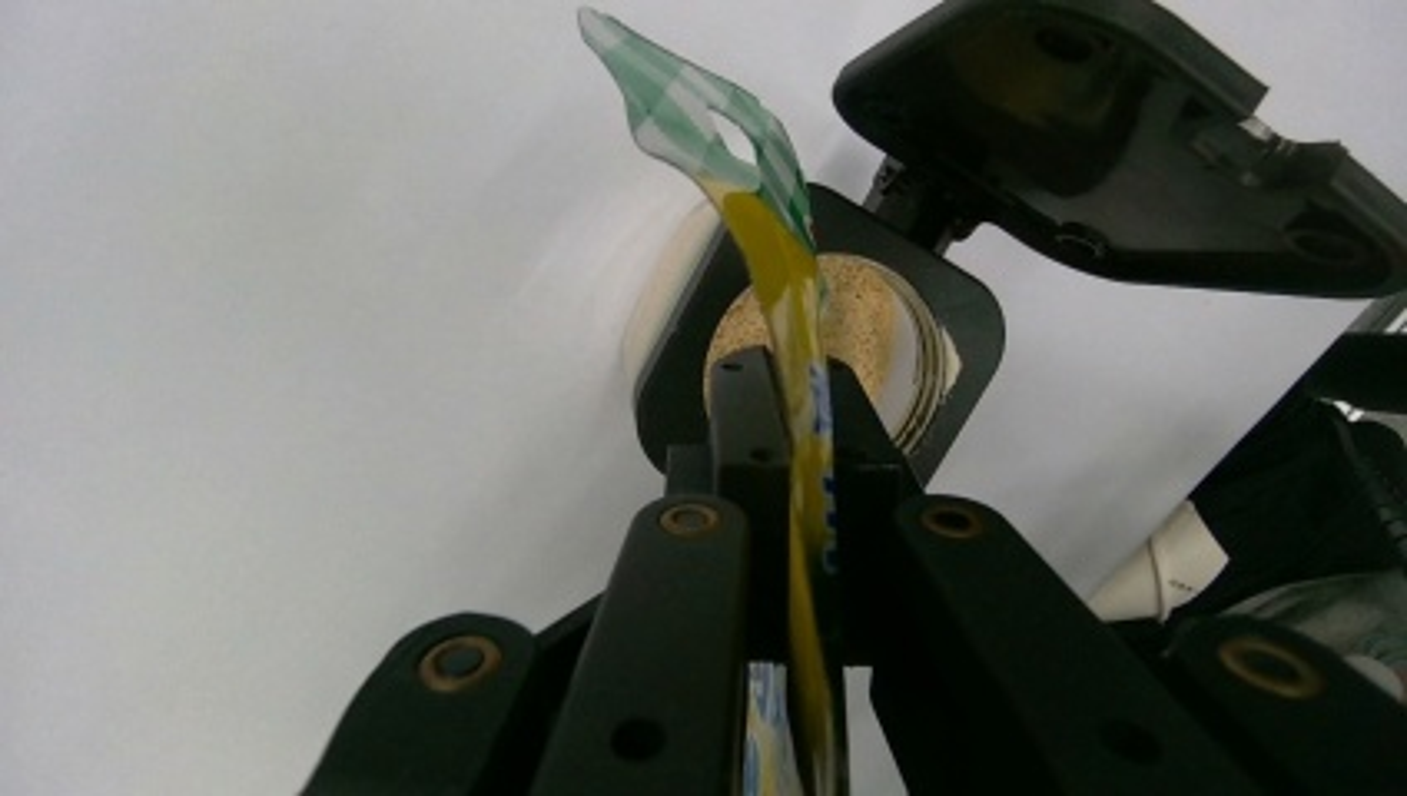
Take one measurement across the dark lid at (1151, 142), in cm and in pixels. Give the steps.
Actual span ~ 7.7 cm
Endpoints: (844, 117), (1347, 158)
Span in the image = sqrt((1347 - 844)**2 + (158 - 117)**2) = 505 px
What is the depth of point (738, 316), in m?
0.160
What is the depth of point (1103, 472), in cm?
28.5
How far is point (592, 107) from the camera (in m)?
0.219
